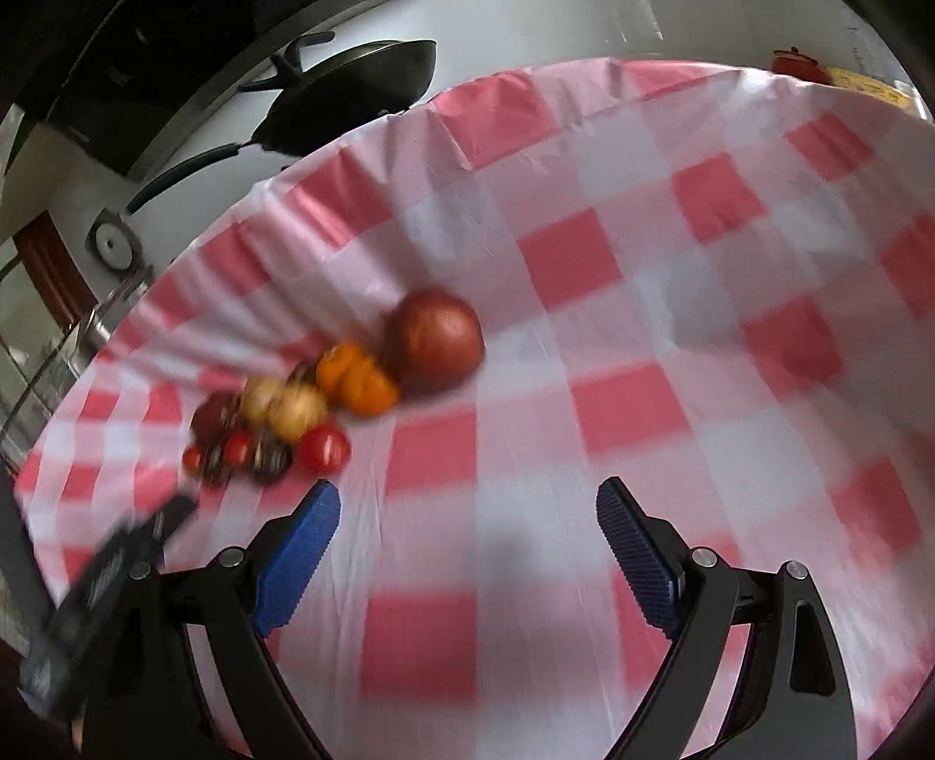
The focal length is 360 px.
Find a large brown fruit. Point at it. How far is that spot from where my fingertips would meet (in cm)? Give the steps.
Where the fingertips would meet: at (472, 488), depth ≈ 12.9 cm
Large brown fruit: at (433, 346), depth ≈ 19.9 cm
Forward = object depth − fingertip depth = 19.9 − 12.9 = 7.0 cm
Right of the fingertips ≈ -2.1 cm
Down from the fingertips ≈ -6.0 cm
Total distance = √(forward² + right² + down²) = √(7.0² + (-2.1)² + (-6.0)²) = 9.5 cm
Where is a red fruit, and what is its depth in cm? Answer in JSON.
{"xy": [322, 452], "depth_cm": 20.1}
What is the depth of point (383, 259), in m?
0.22
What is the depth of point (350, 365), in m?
0.23
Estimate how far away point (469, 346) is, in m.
0.20
